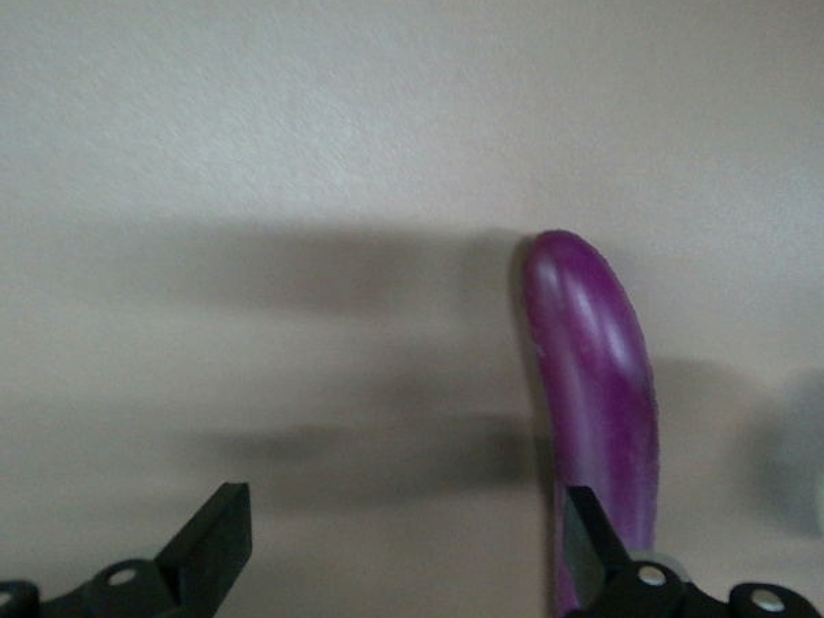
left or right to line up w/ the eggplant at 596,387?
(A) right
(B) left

(A)

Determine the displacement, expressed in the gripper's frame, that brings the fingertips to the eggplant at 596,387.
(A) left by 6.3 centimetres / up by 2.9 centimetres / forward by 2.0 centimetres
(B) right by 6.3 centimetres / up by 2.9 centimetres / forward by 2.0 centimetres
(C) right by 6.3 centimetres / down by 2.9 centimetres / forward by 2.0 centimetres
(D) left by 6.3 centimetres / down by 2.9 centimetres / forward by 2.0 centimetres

(B)

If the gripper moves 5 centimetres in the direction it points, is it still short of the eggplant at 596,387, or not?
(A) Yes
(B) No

(B)

